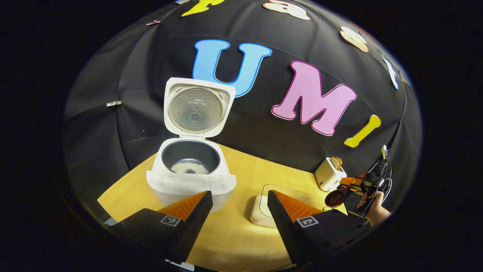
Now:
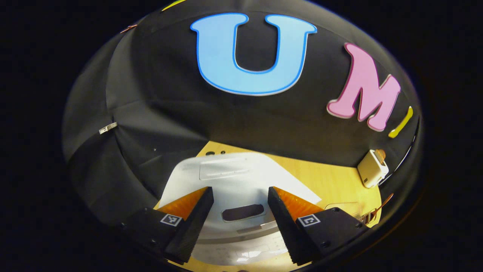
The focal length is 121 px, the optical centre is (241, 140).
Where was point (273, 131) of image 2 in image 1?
[232, 126]
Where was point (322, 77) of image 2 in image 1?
[268, 88]
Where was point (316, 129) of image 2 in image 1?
[264, 128]
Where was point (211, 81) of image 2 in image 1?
hidden
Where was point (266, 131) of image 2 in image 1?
[227, 126]
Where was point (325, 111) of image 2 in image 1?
[270, 113]
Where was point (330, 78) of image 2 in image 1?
[275, 89]
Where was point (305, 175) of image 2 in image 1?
[258, 168]
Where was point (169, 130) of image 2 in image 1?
[158, 117]
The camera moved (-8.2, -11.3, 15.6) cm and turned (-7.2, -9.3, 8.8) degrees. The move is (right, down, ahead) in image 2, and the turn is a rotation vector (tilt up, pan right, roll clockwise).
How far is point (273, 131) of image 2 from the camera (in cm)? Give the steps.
Match in image 1: (232, 126)
Lens distortion: small
Without the rotation = (232, 126) rotated by (7.2, 9.3, -8.8) degrees = (248, 110)
Disparity in x = 248 − 273 = -25 px
Pixels from centre = 248 − 241 = 7 px
Depth = (focal length × move right − pixels from centre × move ahead) / disparity = (121 × (-8.2) − 7 × 15.6) / (-25) = (-992.2 − 109.2) / (-25) = -1101.4 / (-25) = 44.1 cm
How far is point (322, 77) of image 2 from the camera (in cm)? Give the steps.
Match in image 1: (268, 88)
Lens distortion: too large to triangulate
Depth ≈ 22.7 cm
